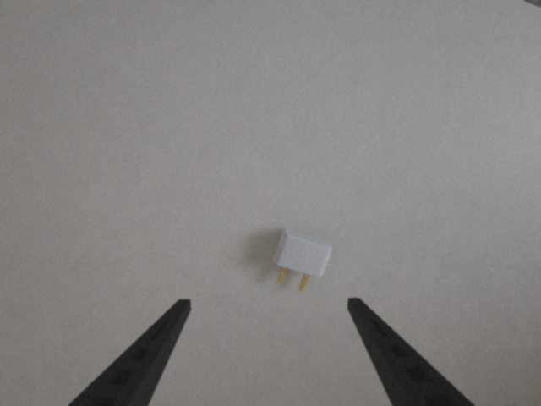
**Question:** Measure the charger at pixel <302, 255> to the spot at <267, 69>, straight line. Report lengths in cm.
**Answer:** 14.1

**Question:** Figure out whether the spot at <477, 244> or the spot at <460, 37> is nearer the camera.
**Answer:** spot at <460, 37>

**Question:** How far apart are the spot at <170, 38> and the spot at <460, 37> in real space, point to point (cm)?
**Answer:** 20.5

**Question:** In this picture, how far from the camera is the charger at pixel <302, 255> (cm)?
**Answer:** 20.2

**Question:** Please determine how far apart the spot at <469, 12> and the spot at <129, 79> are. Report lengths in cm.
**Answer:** 24.6

